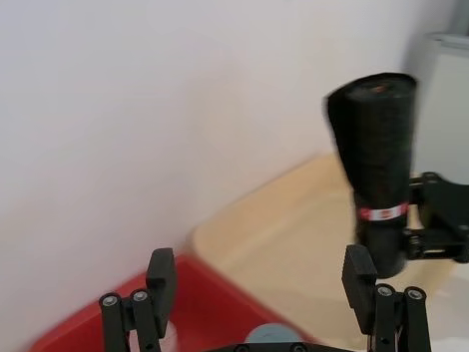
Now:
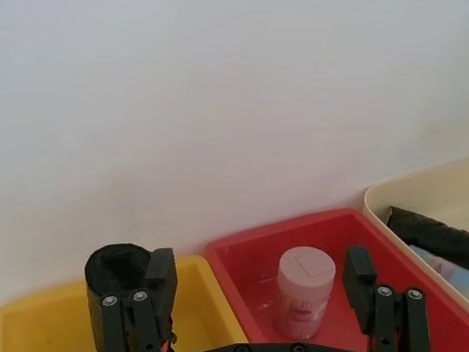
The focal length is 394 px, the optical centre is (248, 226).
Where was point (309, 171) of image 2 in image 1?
[127, 233]
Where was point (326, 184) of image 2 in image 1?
[150, 240]
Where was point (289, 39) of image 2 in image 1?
[59, 117]
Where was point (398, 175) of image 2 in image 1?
[221, 207]
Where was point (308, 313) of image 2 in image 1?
out of view
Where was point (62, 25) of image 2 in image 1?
out of view
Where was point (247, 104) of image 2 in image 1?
[29, 193]
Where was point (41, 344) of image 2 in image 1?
out of view
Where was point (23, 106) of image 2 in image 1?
out of view
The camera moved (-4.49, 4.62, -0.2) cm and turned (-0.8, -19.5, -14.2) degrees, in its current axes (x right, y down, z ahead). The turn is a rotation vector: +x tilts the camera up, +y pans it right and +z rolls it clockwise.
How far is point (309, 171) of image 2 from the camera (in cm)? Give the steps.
In image 1: (127, 233)
Lens distortion: small
Corrected for the turn = (127, 233) rotated by (0.8, 19.5, 14.2) degrees = (266, 215)
Disparity in y = 215 − 171 = 44 px
Pixels from centre = 215 − 226 = -11 px
Depth = (focal length × move down − pixels from centre × move ahead) / disparity = (394 × 4.62 − (-11) × (-0.2)) / 44 = (1820.28 − 2.2) / 44 = 1818.08 / 44 = 41.3 cm
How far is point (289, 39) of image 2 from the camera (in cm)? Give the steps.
In image 1: (59, 117)
Lens distortion: small
Corrected for the turn = (59, 117) rotated by (0.8, 19.5, 14.2) degrees = (234, 96)
Disparity in y = 96 − 39 = 57 px
Pixels from centre = 96 − 226 = -130 px
Depth = (focal length × move down − pixels from centre × move ahead) / disparity = (394 × 4.62 − (-130) × (-0.2)) / 57 = (1820.28 − 26) / 57 = 1794.28 / 57 = 31.5 cm
